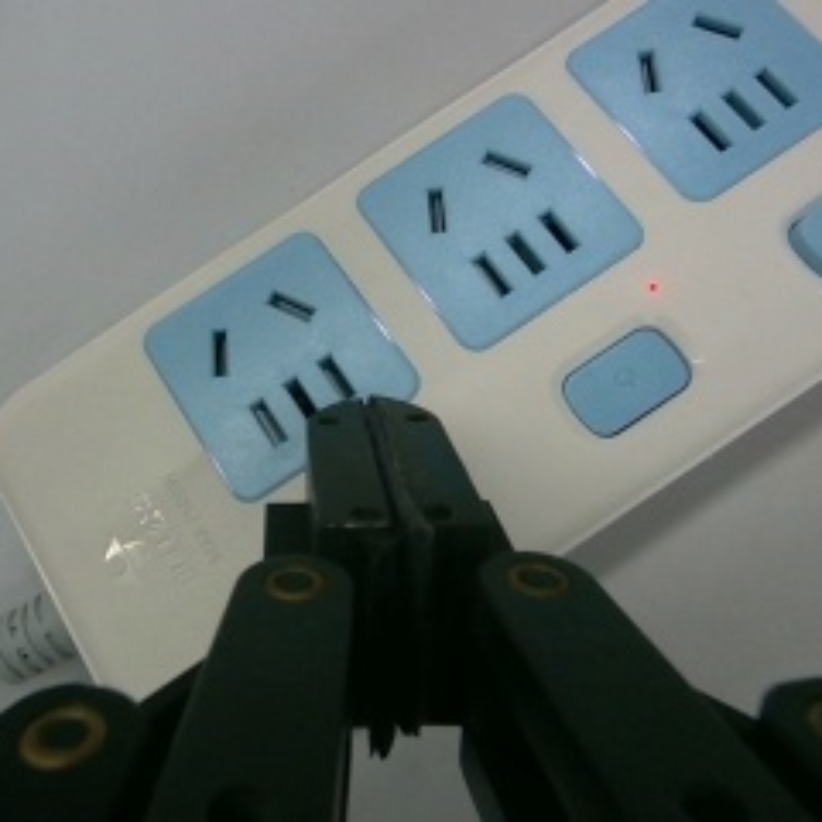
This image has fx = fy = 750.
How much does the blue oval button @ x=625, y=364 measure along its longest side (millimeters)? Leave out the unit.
18
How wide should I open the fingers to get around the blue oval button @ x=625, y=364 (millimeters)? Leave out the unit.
11
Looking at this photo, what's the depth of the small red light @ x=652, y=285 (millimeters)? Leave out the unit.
115
